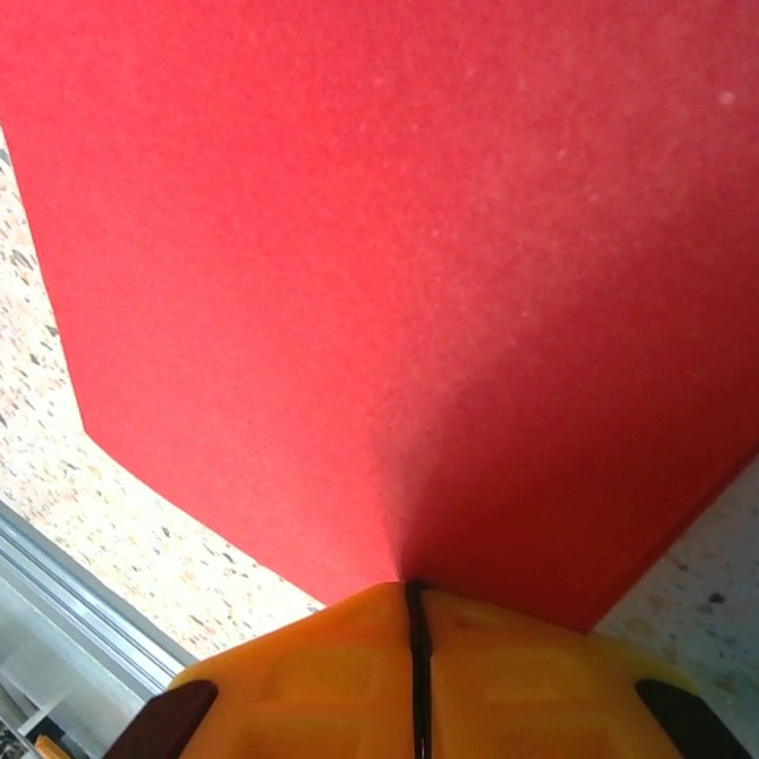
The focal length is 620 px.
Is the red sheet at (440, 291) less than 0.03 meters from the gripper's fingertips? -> no
